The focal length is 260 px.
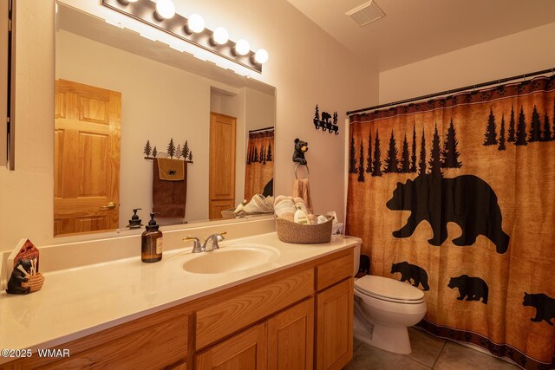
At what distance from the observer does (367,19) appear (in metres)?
2.01

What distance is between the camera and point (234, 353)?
90cm

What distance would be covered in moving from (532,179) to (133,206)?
2.28 m

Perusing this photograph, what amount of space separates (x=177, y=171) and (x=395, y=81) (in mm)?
2575

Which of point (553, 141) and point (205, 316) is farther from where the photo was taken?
point (553, 141)

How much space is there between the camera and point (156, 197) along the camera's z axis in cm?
124

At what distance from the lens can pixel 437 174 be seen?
1962 millimetres

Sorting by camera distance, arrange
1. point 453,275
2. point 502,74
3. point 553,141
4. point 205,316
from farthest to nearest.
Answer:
point 502,74 → point 453,275 → point 553,141 → point 205,316

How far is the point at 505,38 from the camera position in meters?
2.22

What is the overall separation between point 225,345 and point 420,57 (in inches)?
118

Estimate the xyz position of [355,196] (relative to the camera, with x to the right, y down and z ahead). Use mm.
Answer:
(721, 104, 2359)

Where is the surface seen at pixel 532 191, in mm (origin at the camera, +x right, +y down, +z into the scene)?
(1584, 38, 1598)

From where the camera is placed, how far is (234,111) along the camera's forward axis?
156 cm

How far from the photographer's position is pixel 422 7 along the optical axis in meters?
1.87

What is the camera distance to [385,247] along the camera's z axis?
2.18m

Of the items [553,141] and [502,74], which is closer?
[553,141]

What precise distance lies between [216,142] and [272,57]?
0.77m

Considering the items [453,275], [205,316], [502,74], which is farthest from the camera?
[502,74]

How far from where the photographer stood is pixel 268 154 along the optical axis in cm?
174

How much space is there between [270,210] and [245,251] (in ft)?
1.53

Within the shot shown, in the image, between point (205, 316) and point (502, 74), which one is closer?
point (205, 316)

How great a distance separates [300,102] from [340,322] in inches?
59.4

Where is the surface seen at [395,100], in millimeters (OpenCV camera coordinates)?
(1286, -920, 2809)
